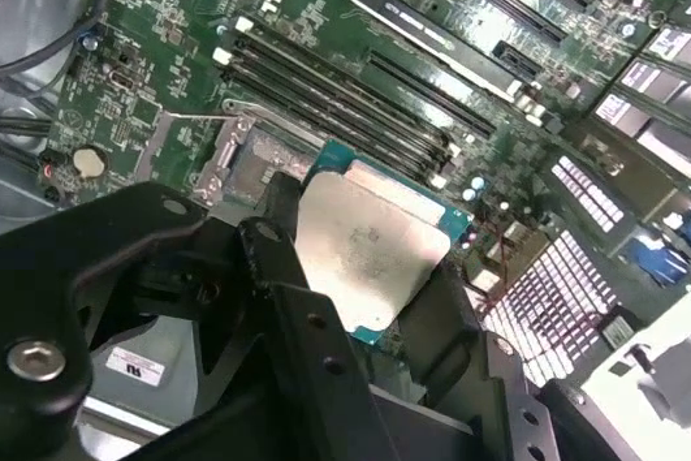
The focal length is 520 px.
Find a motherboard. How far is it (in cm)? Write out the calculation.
Position in the image: (296, 54)
Opposite edges: (65, 83), (609, 83)
Apparent size = 609 - 65 = 544 px
Actual size ~ 33.0 cm
Distance = focal length * actual size / apparent size = 520 * 33.0 / 544 = 31.5 cm
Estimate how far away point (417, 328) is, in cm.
14.4
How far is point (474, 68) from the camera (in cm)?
23.7
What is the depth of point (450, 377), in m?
0.12
